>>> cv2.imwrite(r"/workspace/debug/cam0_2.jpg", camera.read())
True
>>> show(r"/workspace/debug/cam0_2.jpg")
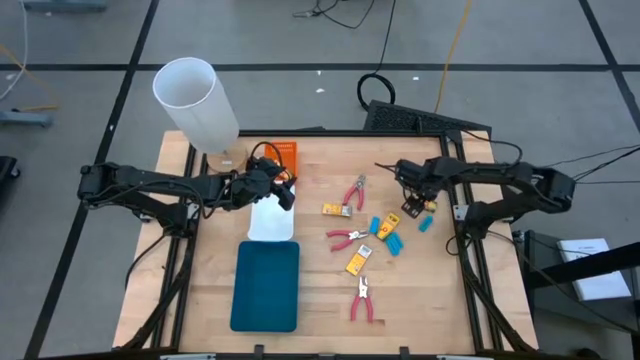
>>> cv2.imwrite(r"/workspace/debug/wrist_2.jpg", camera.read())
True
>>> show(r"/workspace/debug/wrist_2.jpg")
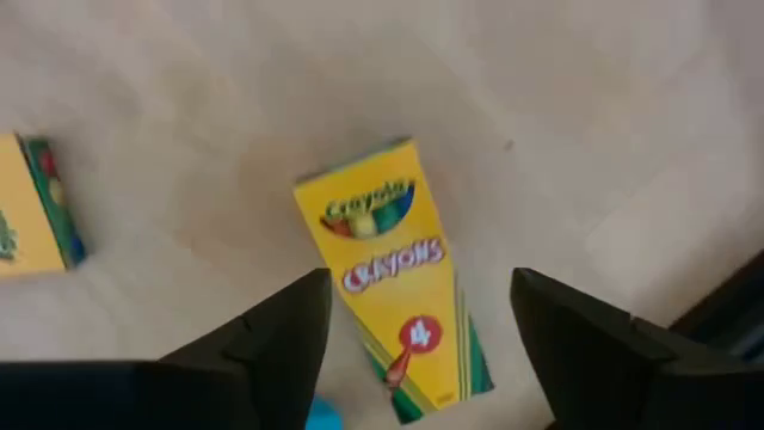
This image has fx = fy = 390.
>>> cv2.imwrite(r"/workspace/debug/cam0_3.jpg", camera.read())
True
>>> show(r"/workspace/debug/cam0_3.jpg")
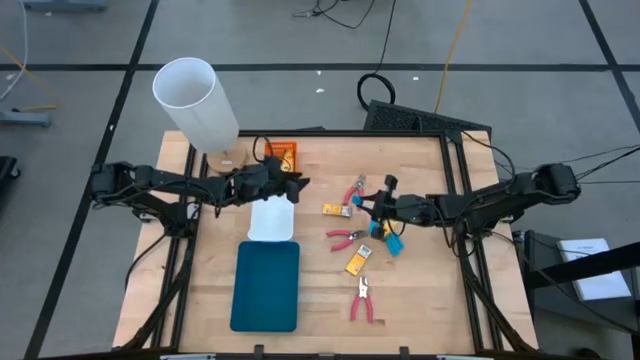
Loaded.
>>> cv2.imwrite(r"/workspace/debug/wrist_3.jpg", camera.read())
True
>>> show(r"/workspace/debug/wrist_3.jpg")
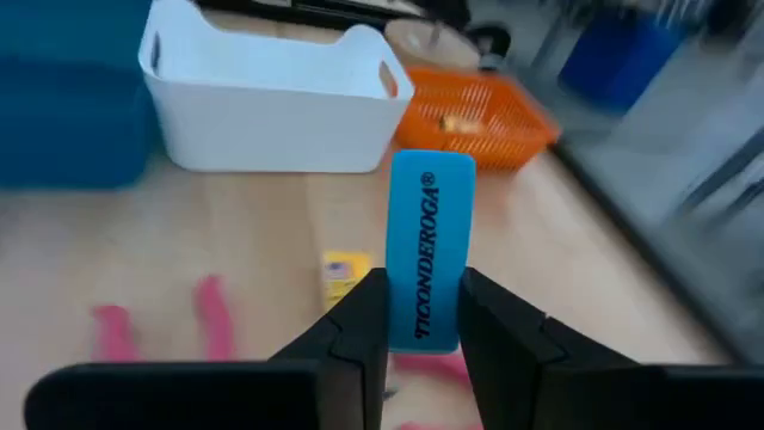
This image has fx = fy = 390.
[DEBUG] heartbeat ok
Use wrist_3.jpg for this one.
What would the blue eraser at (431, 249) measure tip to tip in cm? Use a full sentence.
The object referred to as the blue eraser at (431, 249) is roughly 5.1cm long.
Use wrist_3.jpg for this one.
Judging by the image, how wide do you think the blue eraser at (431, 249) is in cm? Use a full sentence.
Edge to edge, the blue eraser at (431, 249) spans 2.1cm.
